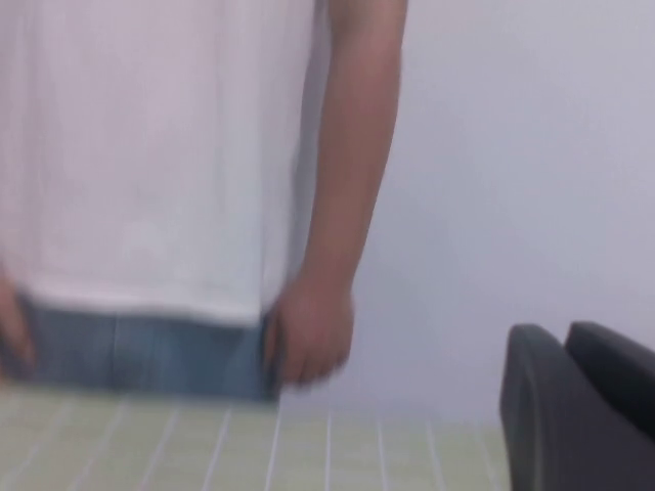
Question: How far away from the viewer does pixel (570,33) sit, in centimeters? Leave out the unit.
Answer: 67.3

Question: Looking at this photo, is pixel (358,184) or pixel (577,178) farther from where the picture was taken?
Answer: pixel (577,178)

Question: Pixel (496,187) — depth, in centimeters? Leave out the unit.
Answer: 71.7

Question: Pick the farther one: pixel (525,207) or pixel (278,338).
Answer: pixel (525,207)

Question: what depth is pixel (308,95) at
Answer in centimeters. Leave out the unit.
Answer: 59.7

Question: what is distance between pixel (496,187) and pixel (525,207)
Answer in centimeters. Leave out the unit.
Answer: 4.1

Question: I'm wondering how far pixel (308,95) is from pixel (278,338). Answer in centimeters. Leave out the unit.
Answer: 23.8

